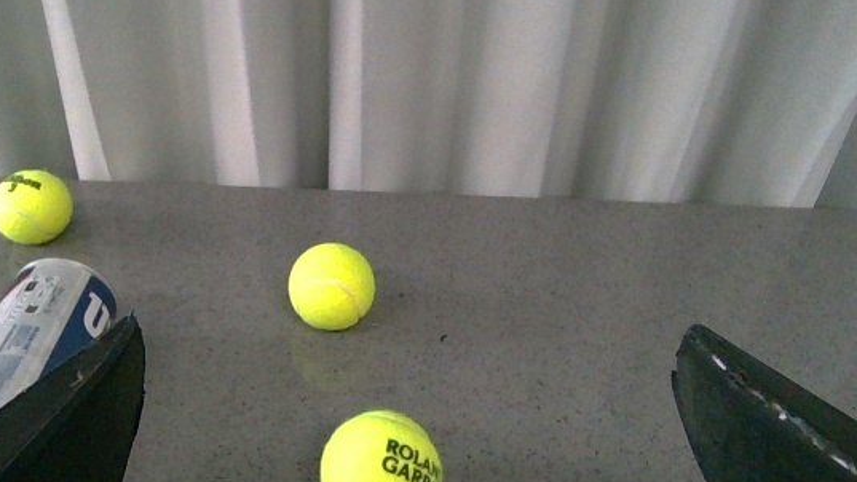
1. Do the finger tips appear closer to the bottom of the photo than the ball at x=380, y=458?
No
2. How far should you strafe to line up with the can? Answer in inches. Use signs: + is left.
7.9
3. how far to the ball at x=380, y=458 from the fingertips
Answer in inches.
10.1
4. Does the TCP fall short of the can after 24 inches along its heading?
No
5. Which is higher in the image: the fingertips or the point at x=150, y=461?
The fingertips
